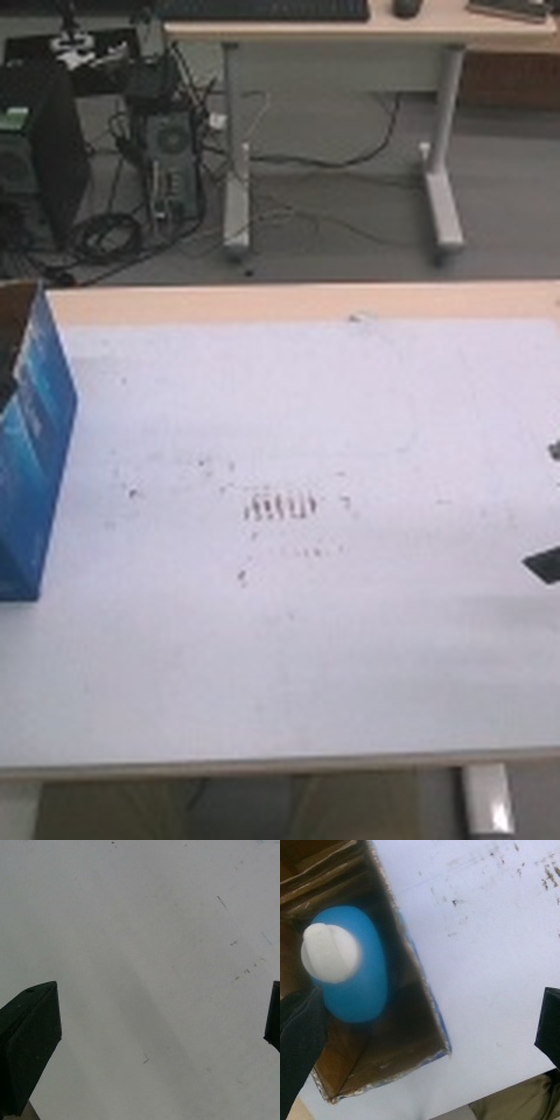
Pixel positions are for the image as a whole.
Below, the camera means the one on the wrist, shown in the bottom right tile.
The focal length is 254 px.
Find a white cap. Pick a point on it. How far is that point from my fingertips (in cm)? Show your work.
Where the fingertips would meet: at (427, 997), depth ~ 11.4 cm
White cap: at (348, 965), depth ~ 14.2 cm
Forward = object depth - fingertip depth = 14.2 - 11.4 = 2.8 cm
Right of the fingertips ~ -4.2 cm
Down from the fingertips ~ -1.6 cm
Straight-line distance = sqrt(forward**2 + right**2 + down**2) = sqrt(2.8**2 + (-4.2)**2 + (-1.6)**2) = 5.3 cm
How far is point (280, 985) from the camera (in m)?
0.182
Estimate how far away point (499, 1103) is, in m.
0.466
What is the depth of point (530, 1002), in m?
0.334
